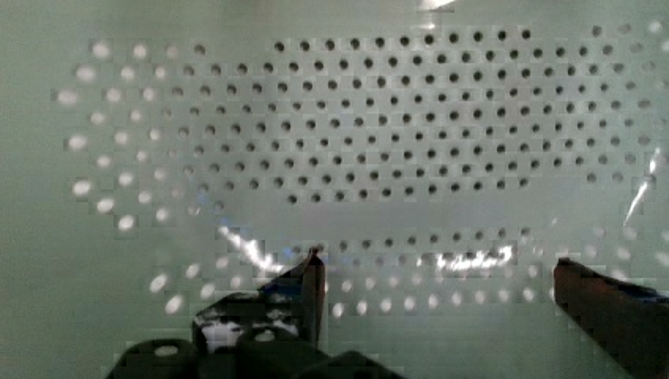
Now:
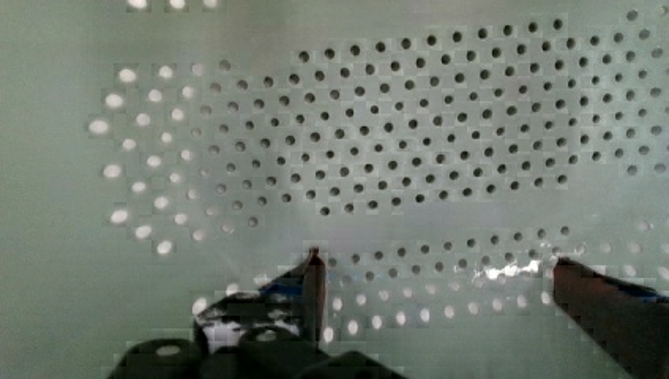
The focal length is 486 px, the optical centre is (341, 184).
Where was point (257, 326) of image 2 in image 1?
on the gripper
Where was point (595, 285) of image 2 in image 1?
on the gripper
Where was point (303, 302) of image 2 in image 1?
on the gripper
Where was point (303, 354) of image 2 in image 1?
on the gripper
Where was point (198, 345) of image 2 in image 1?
on the gripper
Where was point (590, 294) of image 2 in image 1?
on the gripper
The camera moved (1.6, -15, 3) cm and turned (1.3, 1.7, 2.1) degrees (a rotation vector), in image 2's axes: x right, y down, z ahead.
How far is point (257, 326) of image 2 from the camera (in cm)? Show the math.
In image 1: it moves with the camera, so can't triangulate
Estimated depth ≈ 10.8 cm
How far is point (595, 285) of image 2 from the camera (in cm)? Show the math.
In image 1: it moves with the camera, so can't triangulate
Estimated depth ≈ 14.6 cm
